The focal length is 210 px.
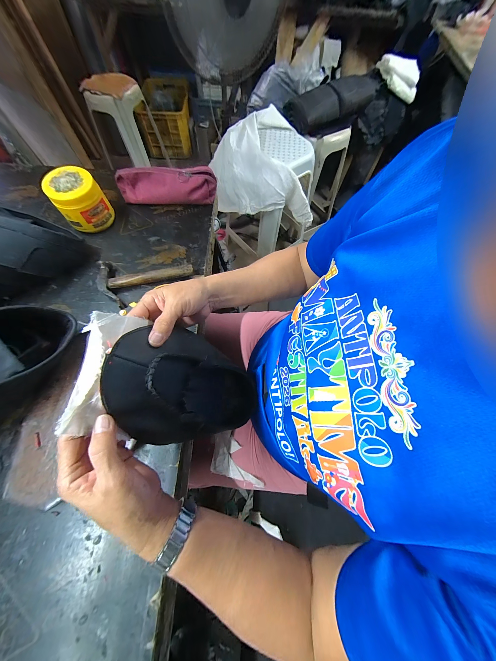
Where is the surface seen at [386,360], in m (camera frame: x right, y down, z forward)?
(0.117, 0.025, 0.180)

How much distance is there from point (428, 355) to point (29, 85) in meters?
1.60

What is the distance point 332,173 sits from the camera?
1.54 m

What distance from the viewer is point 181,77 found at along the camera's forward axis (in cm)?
156.4

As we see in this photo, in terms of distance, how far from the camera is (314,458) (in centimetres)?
22.3

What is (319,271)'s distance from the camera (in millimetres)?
327

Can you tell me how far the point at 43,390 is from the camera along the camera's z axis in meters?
0.34

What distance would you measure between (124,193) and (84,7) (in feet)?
5.96

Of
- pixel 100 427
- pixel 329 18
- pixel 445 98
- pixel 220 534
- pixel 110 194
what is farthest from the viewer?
pixel 445 98

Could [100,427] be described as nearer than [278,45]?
Yes

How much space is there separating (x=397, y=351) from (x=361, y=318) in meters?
0.04

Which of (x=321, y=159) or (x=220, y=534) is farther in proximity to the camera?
(x=321, y=159)

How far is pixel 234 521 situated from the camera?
0.829 ft

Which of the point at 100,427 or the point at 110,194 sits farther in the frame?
the point at 110,194

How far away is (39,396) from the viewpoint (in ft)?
1.09

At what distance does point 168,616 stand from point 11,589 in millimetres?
198

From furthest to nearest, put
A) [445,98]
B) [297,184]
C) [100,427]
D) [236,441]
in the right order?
[445,98] > [297,184] > [236,441] > [100,427]

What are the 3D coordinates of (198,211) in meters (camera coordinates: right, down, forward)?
(-0.123, -0.295, 0.526)

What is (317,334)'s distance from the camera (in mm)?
240

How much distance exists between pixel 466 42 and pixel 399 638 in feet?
6.00

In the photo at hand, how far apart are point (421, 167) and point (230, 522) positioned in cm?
39.7

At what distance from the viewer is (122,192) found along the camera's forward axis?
0.52 m

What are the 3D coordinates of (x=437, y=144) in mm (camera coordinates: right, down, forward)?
(148, -145, 166)
